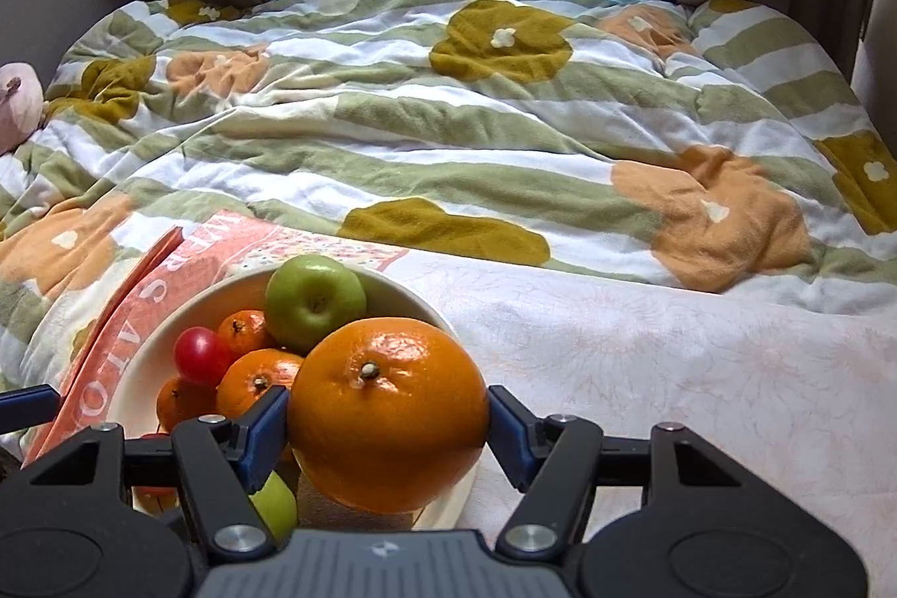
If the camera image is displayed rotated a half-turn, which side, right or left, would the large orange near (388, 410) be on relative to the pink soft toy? left
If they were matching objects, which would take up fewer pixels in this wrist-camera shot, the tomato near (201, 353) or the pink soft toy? the pink soft toy
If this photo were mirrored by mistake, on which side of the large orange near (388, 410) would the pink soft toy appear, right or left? right
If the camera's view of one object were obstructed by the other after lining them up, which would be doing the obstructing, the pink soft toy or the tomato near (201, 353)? the tomato
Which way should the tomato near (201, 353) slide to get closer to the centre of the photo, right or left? right
